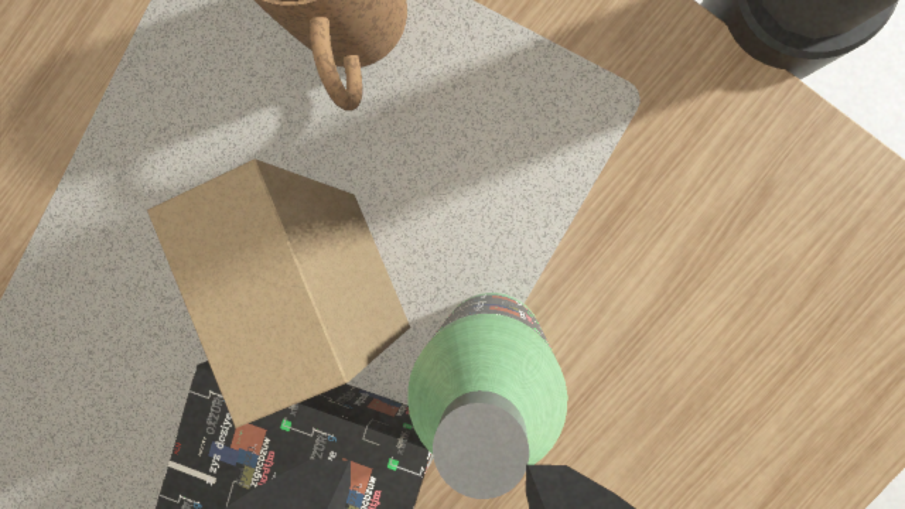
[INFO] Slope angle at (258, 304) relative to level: 0 deg
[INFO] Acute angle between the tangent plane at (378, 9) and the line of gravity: 2 deg
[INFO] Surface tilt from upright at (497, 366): 31 deg
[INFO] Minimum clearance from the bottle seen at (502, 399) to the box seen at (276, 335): 2.2 cm
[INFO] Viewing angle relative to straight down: 6 deg
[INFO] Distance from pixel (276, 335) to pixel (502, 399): 9.6 cm
